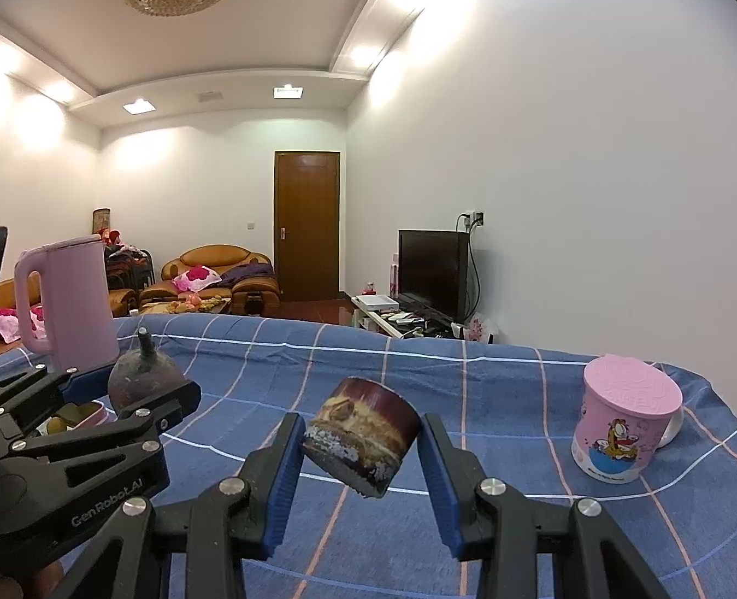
pixel (443,416) observed depth = 12.7 inches
line length pixel (456,371) to pixel (522,382) = 2.9 inches
estimated 3D distance, pixel (391,344) to pixel (249,387) = 6.9 inches
dist pixel (443,416) to pixel (239,170) = 175.7 inches
